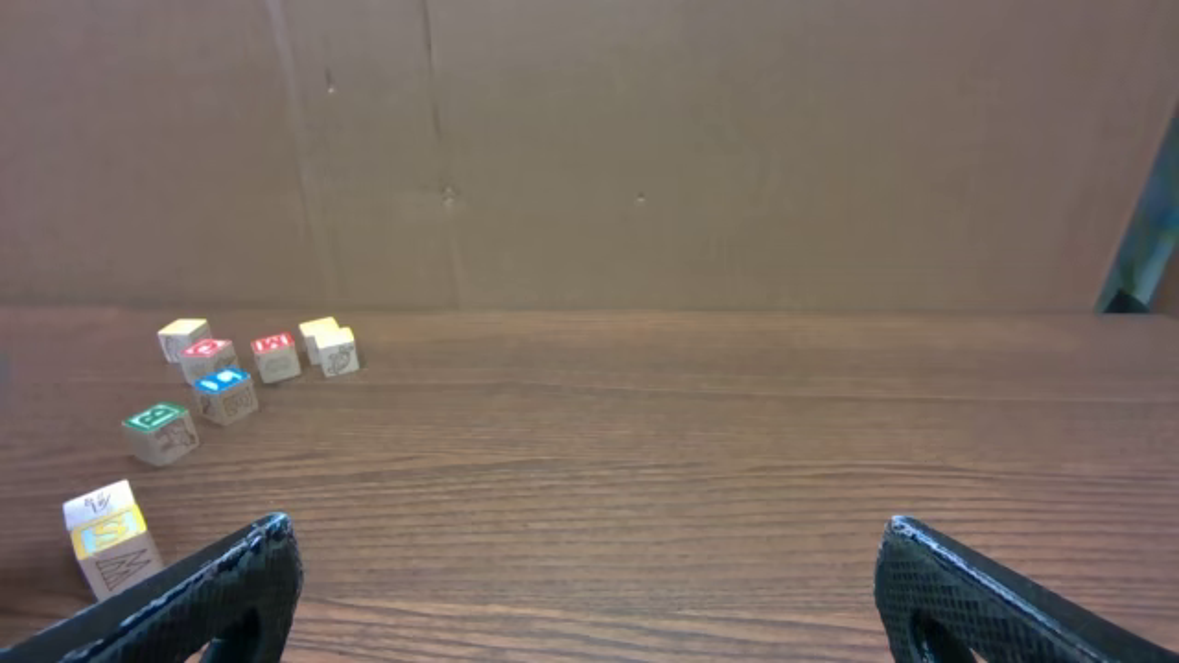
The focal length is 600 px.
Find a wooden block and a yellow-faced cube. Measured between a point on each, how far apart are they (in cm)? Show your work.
Wooden block: at (161, 430), depth ≈ 40.0 cm
Yellow-faced cube: at (116, 553), depth ≈ 30.3 cm
Offset across the image ≈ 6.6 cm
Depth offset = 40.0 − 30.3 = 9.7 cm
Straight-line distance = √(offset across the image² + depth offset²) = √(6.6² + 9.7²) = 11.7 cm
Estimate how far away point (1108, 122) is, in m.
0.516
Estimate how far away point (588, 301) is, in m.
0.630
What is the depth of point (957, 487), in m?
0.372
